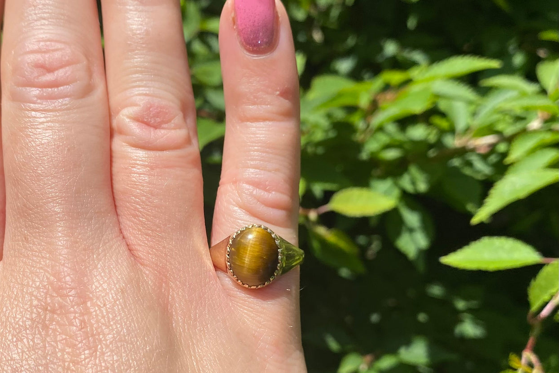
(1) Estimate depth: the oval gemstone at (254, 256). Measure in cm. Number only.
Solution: 12.1
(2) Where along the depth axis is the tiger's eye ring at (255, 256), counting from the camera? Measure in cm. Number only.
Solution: 12.1
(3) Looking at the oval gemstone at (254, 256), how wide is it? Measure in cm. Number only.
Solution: 0.9
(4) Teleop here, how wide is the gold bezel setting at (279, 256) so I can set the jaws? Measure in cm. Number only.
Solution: 1.0
